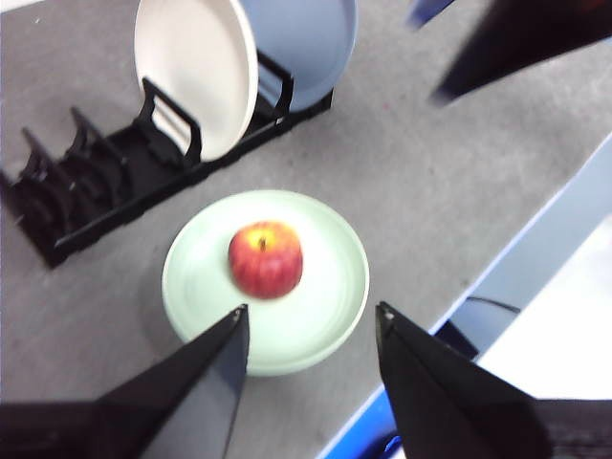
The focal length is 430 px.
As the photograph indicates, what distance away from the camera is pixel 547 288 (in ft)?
1.570

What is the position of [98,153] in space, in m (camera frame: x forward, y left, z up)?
(0.497, 0.244, 0.087)

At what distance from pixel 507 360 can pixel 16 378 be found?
0.447m

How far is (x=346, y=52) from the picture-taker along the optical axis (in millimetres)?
500

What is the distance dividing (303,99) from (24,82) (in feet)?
1.242

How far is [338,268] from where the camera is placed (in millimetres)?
451

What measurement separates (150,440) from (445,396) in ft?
0.172

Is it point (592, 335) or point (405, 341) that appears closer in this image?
point (405, 341)

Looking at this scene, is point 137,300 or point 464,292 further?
point 464,292

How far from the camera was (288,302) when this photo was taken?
16.88 inches

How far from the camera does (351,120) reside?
59.6 cm

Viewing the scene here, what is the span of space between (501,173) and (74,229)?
0.503 metres

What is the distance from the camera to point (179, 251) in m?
0.433

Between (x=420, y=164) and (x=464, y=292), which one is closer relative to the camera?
(x=464, y=292)

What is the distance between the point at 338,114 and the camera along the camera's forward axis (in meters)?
0.601

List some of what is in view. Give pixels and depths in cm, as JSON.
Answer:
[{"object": "green plate", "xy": [330, 297], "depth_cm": 43.4}]

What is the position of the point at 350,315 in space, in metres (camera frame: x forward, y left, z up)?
(0.416, -0.036, -0.082)

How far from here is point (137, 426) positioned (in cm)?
6.5
